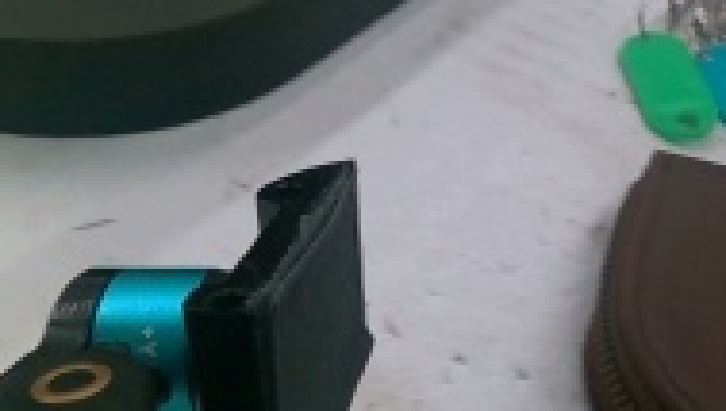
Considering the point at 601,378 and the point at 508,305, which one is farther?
the point at 508,305

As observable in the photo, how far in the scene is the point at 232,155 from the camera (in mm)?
222

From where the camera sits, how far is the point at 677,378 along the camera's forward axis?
0.486 feet

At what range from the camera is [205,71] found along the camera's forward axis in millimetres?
220

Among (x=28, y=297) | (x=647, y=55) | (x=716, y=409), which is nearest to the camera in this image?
(x=716, y=409)

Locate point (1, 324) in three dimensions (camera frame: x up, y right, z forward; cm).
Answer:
(-2.5, -7.3, 18.6)

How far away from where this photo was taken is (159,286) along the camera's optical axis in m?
0.087

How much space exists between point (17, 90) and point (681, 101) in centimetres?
17.5

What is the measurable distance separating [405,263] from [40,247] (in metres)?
0.081

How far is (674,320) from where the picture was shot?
0.515 feet

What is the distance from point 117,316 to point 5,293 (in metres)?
0.118

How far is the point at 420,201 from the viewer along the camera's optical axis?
213mm

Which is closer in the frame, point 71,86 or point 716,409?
point 716,409

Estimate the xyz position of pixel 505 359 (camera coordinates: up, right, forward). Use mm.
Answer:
(-34, 32, 182)

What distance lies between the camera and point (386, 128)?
23.1 centimetres

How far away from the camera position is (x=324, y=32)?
0.795 feet

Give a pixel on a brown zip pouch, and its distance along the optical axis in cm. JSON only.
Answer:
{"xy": [712, 313], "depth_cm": 15.8}

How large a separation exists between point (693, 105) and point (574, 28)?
0.168 ft

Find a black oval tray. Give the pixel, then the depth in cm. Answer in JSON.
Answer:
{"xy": [174, 59], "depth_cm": 21.4}
